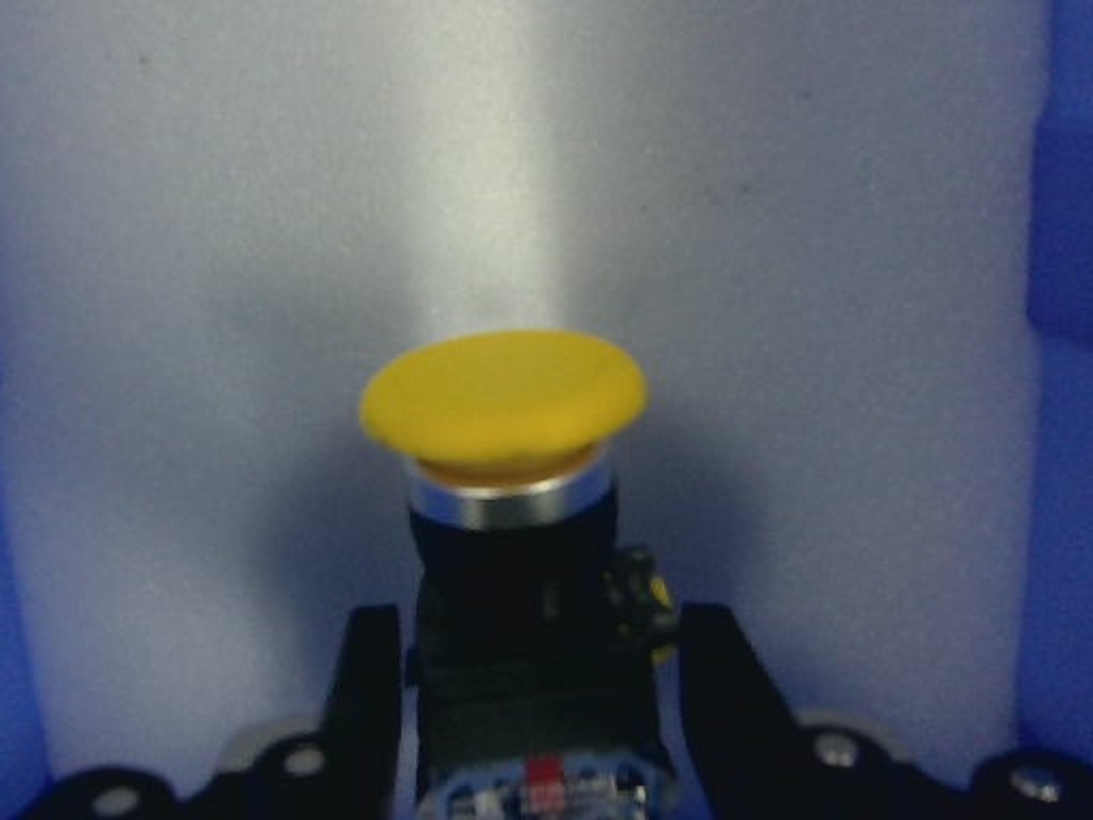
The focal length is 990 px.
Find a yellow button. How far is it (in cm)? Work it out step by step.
Location: (492, 402)
Endpoints: (361, 402), (643, 402)
Apparent size = 643 - 361 = 282 px
True size ≈ 4.0 cm
Distance from the camera = focal length · true size / apparent size = 990 · 4.0 / 282 = 14.0 cm
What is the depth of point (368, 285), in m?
0.16
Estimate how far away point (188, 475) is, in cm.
16.9
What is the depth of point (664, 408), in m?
0.17
